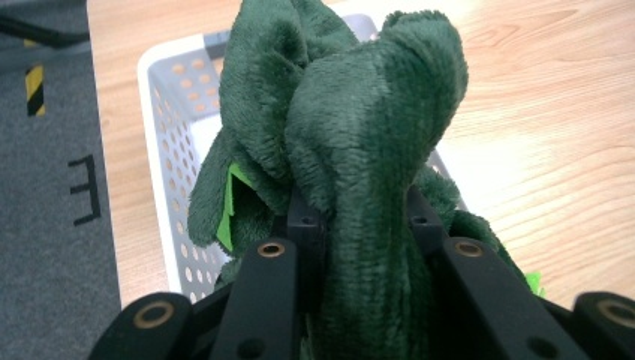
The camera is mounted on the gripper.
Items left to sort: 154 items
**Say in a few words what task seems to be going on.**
Moving a fuzzy item into or out of a basket

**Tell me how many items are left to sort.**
154 items

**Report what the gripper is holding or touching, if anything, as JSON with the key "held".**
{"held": "fuzzy dark green plush item"}

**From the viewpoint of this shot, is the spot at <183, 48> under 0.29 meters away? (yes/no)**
yes

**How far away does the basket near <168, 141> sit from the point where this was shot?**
0.218 meters

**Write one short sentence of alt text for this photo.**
A gripper holds a fuzzy dark green item over a white perforated basket on a wooden table.

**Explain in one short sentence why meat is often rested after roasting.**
Resting lets the juices settle back through the meat so it stays moist when cut.

